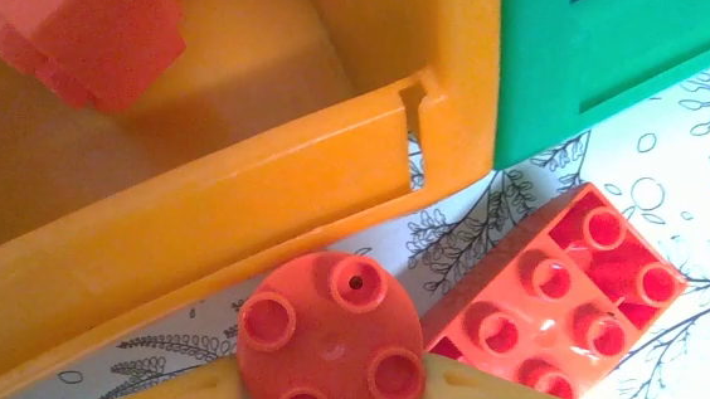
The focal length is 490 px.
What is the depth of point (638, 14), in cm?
8.4
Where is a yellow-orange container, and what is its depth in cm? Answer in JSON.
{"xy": [204, 212], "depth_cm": 8.0}
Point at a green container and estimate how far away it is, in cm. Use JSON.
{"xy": [544, 48], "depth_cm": 7.9}
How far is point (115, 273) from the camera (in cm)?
8.0
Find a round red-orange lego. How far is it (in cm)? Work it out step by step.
Position in the image: (331, 346)
Edge pixels: (248, 388), (413, 306)
Size in pixels = sqrt((413 - 248)^2 + (388 - 306)^2) = 184 px
Physical size: about 3.1 cm
Depth = focal length * physical size / size in pixels = 490 * 3.1 / 184 = 8.3 cm
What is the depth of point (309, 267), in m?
0.084
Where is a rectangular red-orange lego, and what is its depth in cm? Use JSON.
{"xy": [557, 293], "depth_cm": 10.3}
